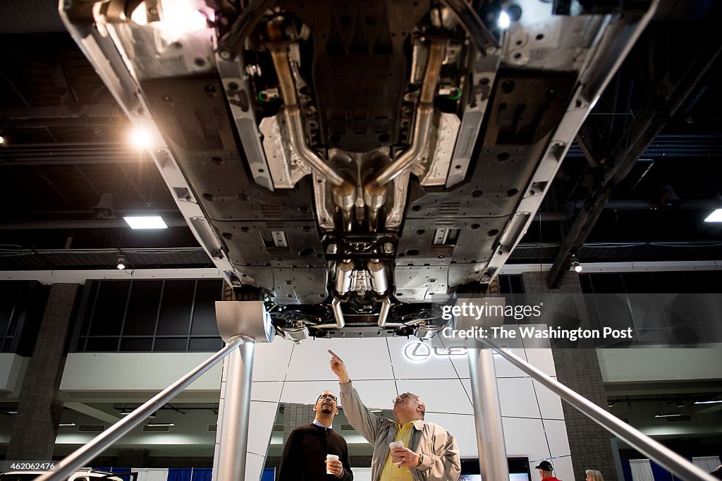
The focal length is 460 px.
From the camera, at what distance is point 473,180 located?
245 cm

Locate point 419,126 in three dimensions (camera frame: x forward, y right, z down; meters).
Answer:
(2.12, 0.27, -0.53)

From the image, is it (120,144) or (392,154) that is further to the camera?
(120,144)

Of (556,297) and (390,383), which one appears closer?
(390,383)

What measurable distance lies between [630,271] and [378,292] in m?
10.1

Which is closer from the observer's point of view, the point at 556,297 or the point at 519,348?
the point at 519,348

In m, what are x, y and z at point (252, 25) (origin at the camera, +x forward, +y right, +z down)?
(1.67, -0.39, -0.78)

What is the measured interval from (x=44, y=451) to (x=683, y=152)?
14.1 m

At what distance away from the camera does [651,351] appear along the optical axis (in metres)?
10.9

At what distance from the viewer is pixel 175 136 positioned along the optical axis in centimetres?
215

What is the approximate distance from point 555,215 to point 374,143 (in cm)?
746

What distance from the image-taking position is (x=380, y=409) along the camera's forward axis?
7.99m

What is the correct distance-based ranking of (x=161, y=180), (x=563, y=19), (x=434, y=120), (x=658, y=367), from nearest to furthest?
(x=563, y=19) < (x=434, y=120) < (x=161, y=180) < (x=658, y=367)

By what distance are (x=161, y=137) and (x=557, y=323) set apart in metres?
11.0

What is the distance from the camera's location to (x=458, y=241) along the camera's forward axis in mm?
2961

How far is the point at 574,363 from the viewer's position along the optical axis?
10453 mm

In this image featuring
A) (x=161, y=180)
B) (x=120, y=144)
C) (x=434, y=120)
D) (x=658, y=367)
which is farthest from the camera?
(x=658, y=367)

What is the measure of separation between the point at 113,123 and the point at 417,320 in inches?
206

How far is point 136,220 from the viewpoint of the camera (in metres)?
8.30

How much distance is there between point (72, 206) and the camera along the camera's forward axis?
973cm

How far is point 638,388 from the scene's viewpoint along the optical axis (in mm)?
11406

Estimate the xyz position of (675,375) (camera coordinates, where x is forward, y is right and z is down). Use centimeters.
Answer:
(1059, 726, 311)

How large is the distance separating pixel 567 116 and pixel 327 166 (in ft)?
3.74
